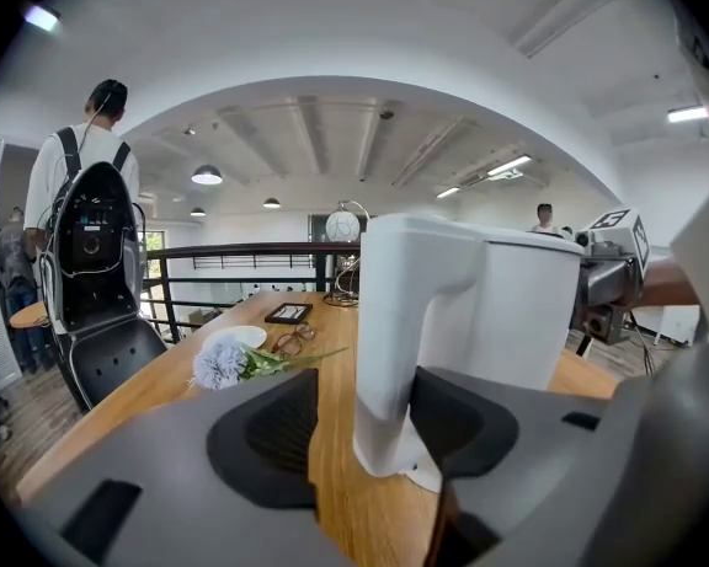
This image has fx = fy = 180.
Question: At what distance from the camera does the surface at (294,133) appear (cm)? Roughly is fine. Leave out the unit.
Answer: 366

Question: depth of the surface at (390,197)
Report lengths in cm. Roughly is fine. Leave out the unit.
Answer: 655

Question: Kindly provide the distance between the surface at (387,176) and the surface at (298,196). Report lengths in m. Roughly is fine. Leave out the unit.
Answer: 3.29

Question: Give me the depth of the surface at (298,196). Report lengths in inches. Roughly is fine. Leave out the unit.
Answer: 249

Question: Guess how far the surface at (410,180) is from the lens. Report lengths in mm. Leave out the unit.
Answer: 5960

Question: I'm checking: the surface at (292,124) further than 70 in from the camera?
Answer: yep

